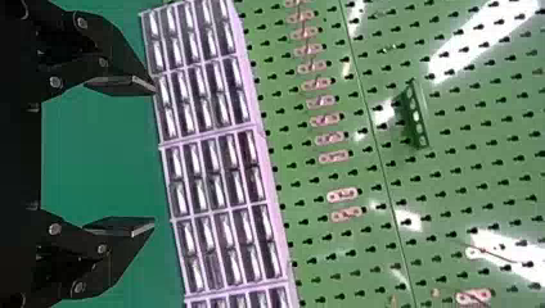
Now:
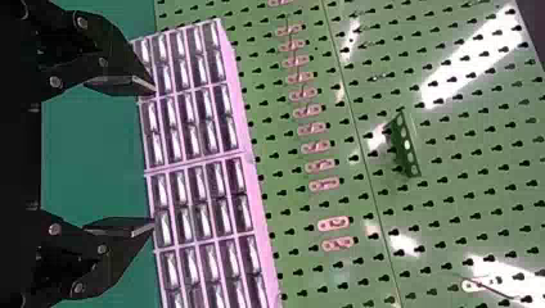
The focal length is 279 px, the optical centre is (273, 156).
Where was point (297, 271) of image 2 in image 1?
[307, 240]
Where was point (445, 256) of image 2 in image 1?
[450, 224]
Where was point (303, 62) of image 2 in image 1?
[312, 34]
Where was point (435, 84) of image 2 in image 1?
[446, 54]
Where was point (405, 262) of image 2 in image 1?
[411, 231]
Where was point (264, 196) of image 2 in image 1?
[274, 169]
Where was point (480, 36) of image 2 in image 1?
[495, 3]
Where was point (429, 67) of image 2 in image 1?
[441, 37]
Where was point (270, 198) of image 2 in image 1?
[280, 170]
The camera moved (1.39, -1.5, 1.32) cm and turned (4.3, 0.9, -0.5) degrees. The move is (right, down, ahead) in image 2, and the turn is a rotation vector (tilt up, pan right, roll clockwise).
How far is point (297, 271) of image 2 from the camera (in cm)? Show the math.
In image 1: (307, 240)
Lens distortion: small
With the camera's turn undone = (307, 240) rotated by (-4.3, -0.9, 0.5) degrees = (303, 264)
Shift in y = 264 - 271 = -7 px, too small to triangulate
Depth by eye ~ 70.3 cm
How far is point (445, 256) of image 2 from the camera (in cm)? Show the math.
In image 1: (450, 224)
Lens distortion: small
With the camera's turn undone = (450, 224) rotated by (-4.3, -0.9, 0.5) degrees = (447, 247)
Shift in y = 247 - 256 = -9 px, too small to triangulate
Depth by eye ~ 65.3 cm
